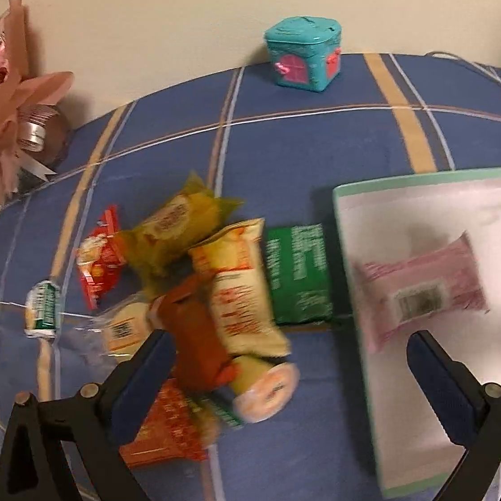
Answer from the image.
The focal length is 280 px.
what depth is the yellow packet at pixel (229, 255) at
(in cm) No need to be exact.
18 centimeters.
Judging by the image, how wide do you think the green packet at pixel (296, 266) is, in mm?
41 millimeters.
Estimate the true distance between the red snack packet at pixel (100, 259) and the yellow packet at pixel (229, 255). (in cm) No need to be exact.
14 centimeters.
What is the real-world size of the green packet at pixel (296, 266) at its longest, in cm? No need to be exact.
7 centimeters.
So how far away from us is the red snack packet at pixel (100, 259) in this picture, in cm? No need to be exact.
21 centimeters.
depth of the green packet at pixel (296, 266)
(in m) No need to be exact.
0.19 meters.
